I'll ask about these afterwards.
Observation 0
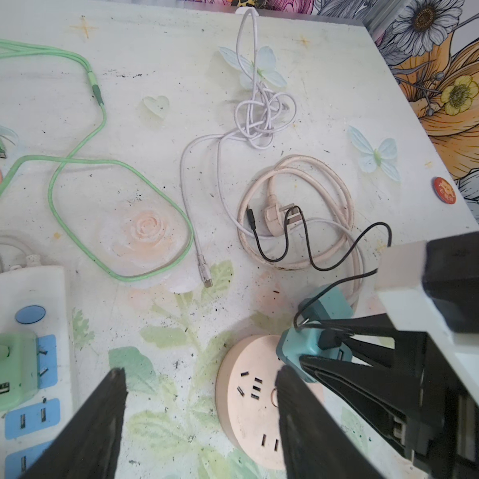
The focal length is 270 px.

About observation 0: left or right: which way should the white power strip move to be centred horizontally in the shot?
right
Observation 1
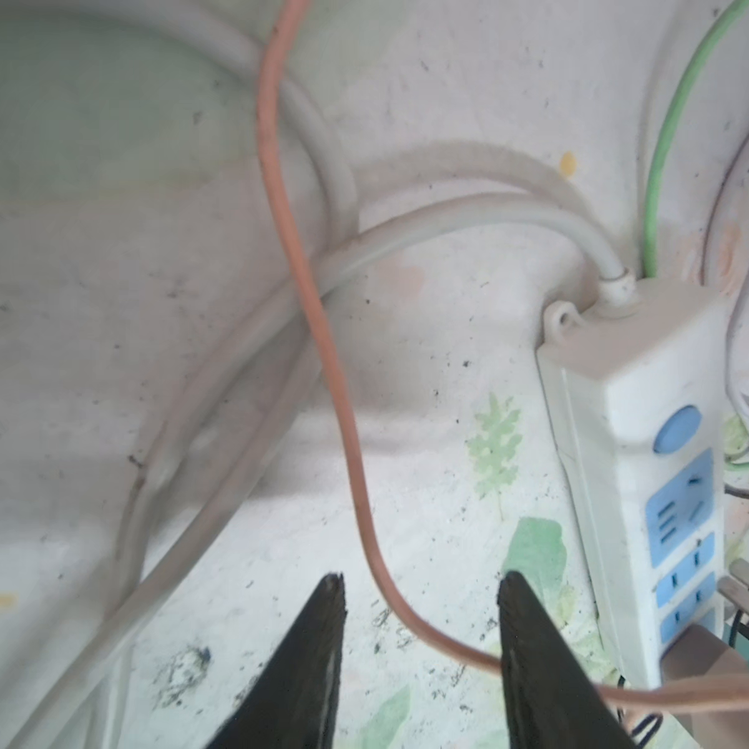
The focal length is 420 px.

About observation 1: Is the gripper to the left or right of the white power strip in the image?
left
